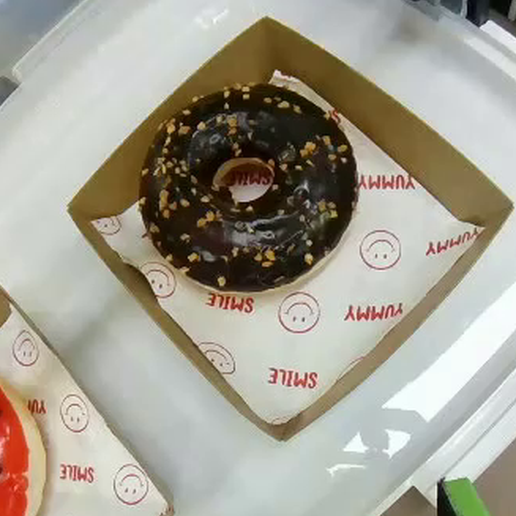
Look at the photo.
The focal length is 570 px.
What's the actual width across the chocolate donut at (258, 243)?
A: 4 centimetres
B: 9 centimetres
C: 14 centimetres
D: 6 centimetres
Answer:
B
